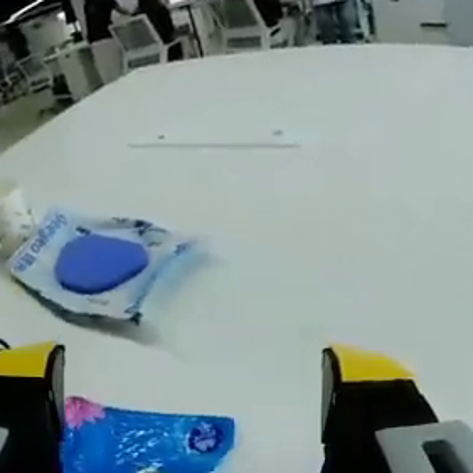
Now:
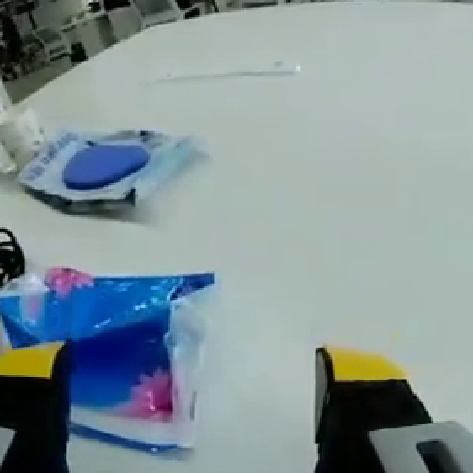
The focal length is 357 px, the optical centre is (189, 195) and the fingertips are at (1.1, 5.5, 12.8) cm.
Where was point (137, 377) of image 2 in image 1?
out of view
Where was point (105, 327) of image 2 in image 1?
out of view
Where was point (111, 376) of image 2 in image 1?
out of view
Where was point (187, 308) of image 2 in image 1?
out of view
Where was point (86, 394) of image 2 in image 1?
out of view
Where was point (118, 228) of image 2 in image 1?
[121, 345]
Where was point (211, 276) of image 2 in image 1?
[231, 422]
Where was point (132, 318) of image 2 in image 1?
out of view
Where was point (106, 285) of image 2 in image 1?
[116, 417]
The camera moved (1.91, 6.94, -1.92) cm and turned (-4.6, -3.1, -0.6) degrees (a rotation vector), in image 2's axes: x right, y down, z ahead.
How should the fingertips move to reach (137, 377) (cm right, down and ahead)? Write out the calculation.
Same point in image 1: out of view, so can't triangulate
Estimated depth ≈ 16.3 cm
Right of the camera ≈ -2.6 cm
Down from the camera ≈ 9.3 cm
Offset = (right, down, depth) − fingertips = (-2.6, 9.3, 16.3) − (1.1, 5.5, 12.8) = (-3.7, 3.8, 3.5) cm
If I closed now, would that point be between the fingertips? no
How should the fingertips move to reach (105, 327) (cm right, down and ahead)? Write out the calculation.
Same point in image 1: out of view, so can't triangulate
Estimated depth ≈ 16.8 cm
Right of the camera ≈ -4.2 cm
Down from the camera ≈ 6.7 cm
Offset = (right, down, depth) − fingertips = (-4.2, 6.7, 16.8) − (1.1, 5.5, 12.8) = (-5.3, 1.2, 4.0) cm
If I closed now, would that point be between the fingertips? no
